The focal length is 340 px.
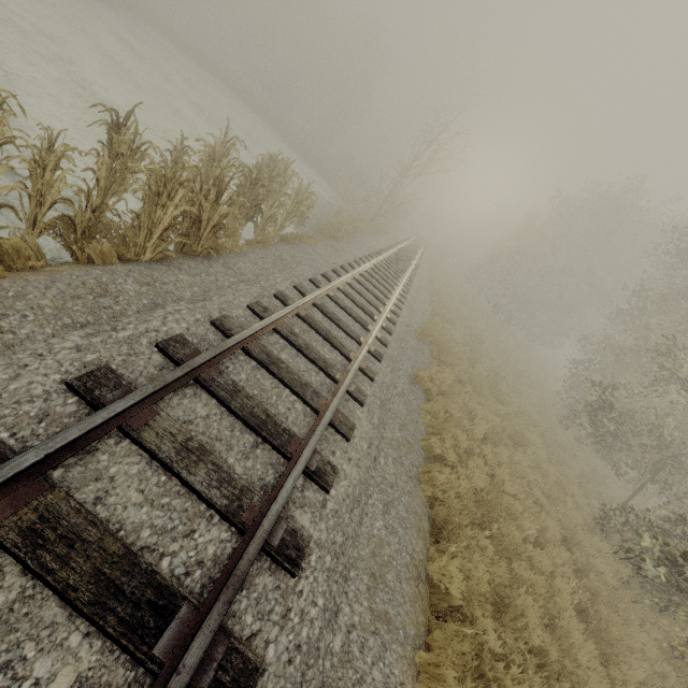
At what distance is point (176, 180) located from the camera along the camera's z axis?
4797 millimetres

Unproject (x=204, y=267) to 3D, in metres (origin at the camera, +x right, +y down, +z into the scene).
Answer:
(-2.41, -1.33, 5.95)

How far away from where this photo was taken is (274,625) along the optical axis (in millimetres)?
2555

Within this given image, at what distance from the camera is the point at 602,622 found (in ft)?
19.7

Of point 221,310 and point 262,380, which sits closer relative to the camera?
point 262,380

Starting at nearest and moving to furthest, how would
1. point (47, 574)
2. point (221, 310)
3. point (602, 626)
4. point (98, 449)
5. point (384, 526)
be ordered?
point (47, 574)
point (98, 449)
point (384, 526)
point (221, 310)
point (602, 626)

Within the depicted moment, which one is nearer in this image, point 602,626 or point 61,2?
point 602,626

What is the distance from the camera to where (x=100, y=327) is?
12.0 ft

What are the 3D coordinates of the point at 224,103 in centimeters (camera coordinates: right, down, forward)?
(-961, -1927, 2759)

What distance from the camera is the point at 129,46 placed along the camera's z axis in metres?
19.5

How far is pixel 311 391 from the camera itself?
4.92 meters

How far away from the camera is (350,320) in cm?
818

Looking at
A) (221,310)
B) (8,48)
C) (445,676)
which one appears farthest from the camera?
(8,48)

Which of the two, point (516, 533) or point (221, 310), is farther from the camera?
point (516, 533)

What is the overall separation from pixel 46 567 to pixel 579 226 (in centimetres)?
3362

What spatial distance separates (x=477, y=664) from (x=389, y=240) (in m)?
24.9

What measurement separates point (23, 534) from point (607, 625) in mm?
8704

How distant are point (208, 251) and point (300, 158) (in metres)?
32.0

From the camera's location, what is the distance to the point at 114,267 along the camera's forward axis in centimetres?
461

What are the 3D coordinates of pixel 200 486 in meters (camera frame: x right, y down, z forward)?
(-1.21, 1.20, 2.90)

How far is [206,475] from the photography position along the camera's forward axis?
300 centimetres

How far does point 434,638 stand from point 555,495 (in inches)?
285

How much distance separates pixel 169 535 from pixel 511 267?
30989 mm
